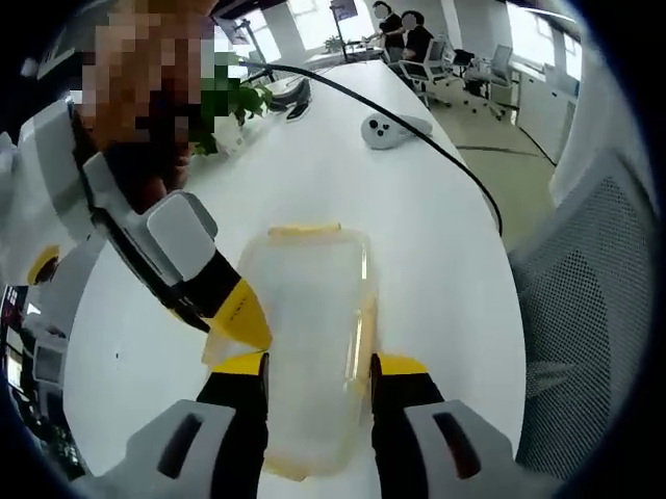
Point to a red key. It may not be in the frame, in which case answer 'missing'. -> missing
Please compute the straight-line distance between the point at (x=411, y=173) and the yellow latch located at (x=304, y=228). I need it in cm. It may not be in the frame, in which case answer 'missing'. -> 17.7 cm
Where in the image do you see a white table, and how far from the camera (in cm)? It may not be in the frame, in which case answer 'missing'. -> (x=416, y=208), 25.7 cm
